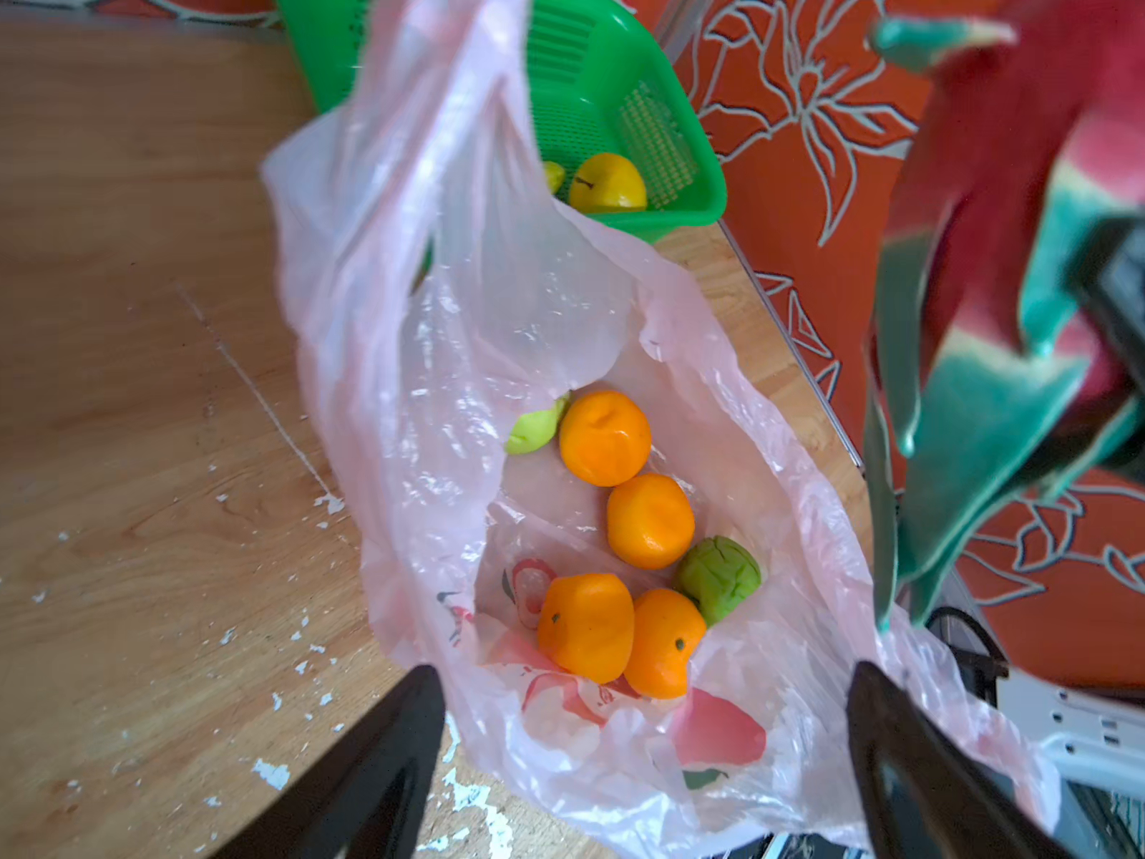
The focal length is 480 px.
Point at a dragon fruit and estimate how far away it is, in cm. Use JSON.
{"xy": [1134, 112], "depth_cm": 10.1}
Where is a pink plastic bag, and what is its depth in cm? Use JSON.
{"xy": [466, 335], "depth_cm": 20.8}
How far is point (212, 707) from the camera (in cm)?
26.1
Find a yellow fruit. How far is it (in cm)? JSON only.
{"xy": [607, 183], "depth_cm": 46.8}
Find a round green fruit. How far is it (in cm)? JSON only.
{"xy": [719, 578], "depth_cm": 39.6}
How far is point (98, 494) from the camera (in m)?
0.265
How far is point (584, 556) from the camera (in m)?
0.403
